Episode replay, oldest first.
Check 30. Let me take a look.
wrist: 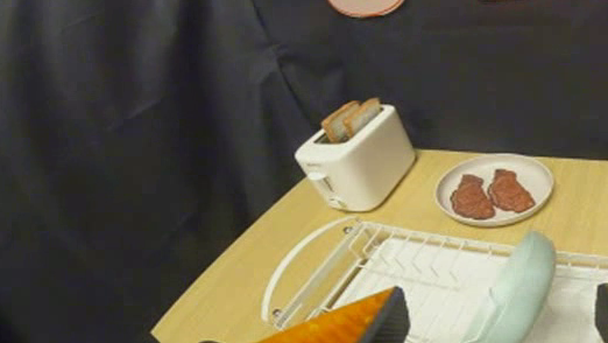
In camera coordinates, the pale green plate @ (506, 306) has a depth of 0.250 meters.
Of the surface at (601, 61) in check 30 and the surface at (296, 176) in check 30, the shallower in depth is the surface at (601, 61) in check 30.
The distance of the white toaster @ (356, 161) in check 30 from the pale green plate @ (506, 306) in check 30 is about 0.414 meters.
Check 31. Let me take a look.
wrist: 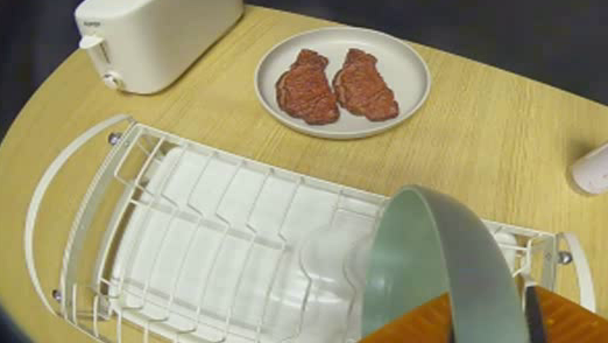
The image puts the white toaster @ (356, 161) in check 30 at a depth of 0.634 meters.
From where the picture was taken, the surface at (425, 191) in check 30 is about 0.675 meters away.
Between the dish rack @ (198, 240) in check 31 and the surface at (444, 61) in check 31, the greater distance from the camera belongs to the surface at (444, 61) in check 31.
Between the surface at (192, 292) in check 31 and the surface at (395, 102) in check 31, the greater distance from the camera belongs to the surface at (395, 102) in check 31.
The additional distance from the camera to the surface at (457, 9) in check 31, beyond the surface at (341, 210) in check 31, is 0.089 meters.
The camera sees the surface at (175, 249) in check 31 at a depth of 0.368 meters.
